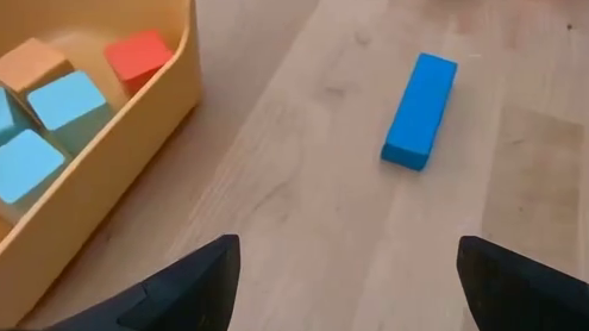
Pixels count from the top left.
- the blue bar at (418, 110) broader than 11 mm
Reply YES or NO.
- YES.
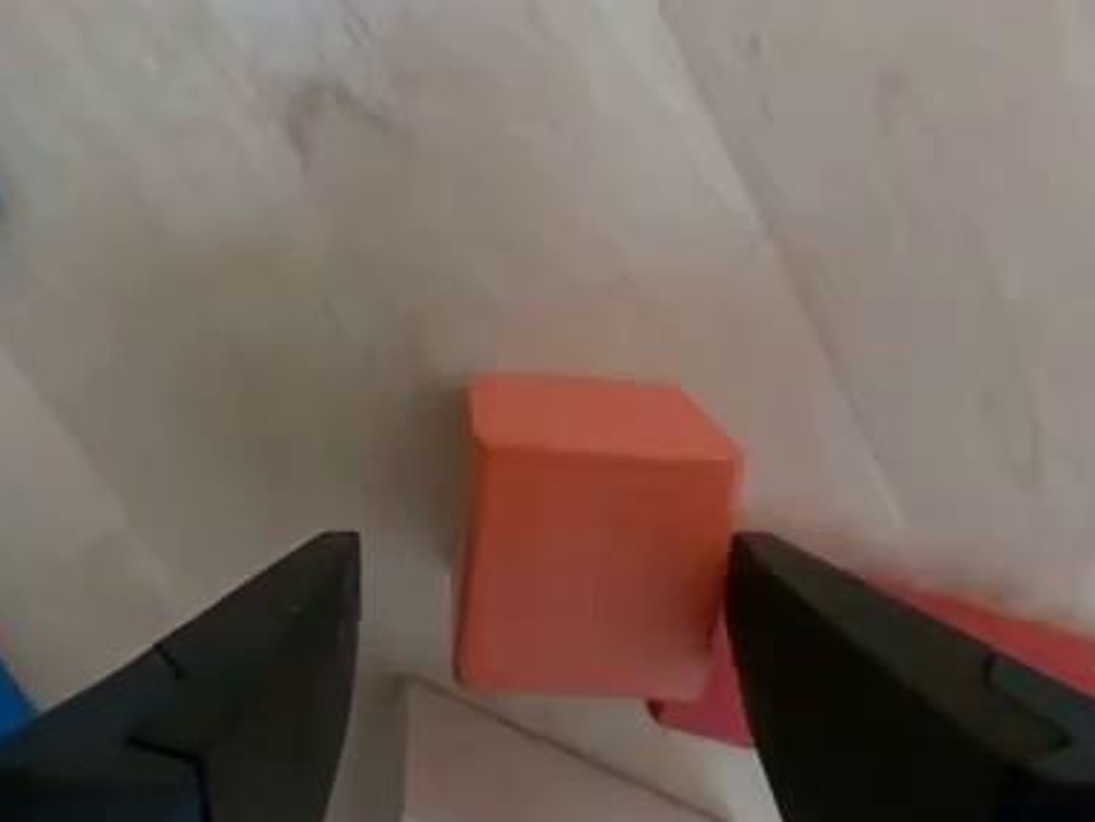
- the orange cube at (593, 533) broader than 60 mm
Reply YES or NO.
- NO.
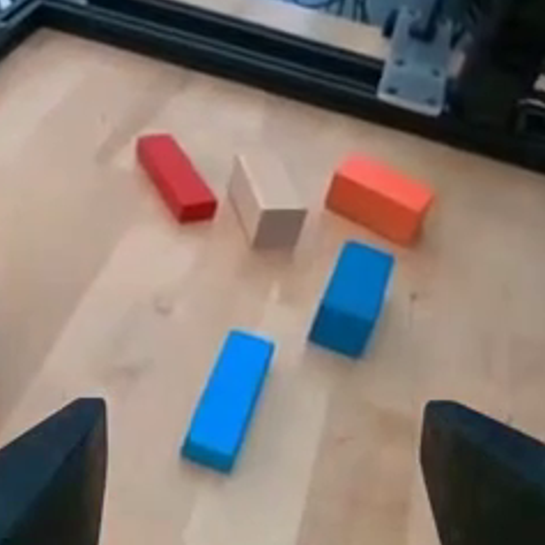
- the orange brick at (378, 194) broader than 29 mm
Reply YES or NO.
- YES.
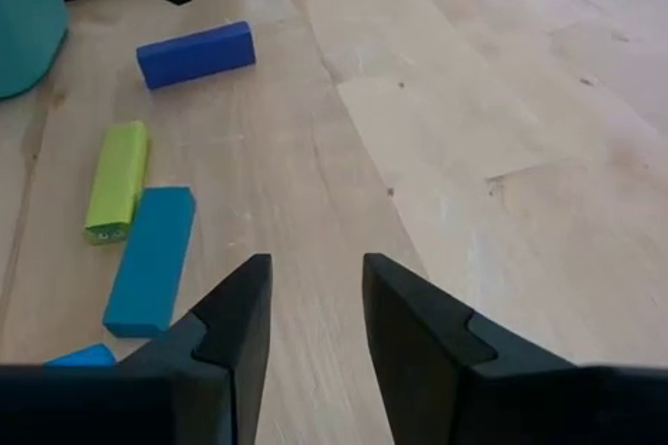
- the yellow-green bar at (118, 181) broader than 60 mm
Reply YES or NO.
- NO.
